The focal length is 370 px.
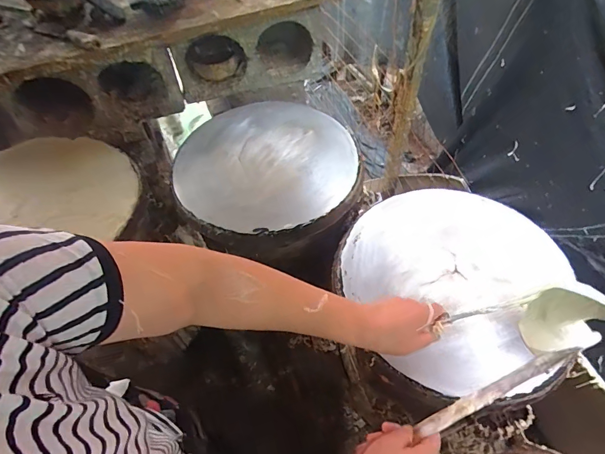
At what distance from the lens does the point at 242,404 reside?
1.278 metres

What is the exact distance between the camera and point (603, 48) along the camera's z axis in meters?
0.966

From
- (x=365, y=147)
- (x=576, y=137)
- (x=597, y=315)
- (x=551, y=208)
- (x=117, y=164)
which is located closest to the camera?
(x=597, y=315)

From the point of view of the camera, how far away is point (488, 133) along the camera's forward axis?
1349 mm

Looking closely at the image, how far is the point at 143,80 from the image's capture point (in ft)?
3.078

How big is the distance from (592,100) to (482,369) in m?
0.909

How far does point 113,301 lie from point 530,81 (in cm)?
134.4

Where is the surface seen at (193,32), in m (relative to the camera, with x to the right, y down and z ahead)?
(-0.224, -0.401, 0.802)

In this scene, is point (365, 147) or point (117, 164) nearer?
point (117, 164)

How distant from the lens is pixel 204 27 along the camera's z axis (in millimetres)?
812

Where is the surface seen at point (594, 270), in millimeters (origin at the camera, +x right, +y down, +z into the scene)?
(892, 135, 1094)

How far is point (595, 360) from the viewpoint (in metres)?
1.294

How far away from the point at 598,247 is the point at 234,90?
3.717 ft

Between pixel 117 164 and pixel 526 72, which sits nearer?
pixel 117 164

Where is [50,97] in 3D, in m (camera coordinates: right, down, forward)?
(-0.556, -0.283, 0.864)

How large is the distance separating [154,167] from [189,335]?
467mm

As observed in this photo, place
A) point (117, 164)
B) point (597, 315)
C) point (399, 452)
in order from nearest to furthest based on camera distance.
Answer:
point (399, 452) < point (597, 315) < point (117, 164)

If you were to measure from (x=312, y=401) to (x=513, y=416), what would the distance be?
0.852m

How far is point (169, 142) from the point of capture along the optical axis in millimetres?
1872

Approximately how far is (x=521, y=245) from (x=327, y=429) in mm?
915

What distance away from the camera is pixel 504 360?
50.7 cm

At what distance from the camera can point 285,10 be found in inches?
34.58

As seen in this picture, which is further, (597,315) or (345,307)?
(597,315)
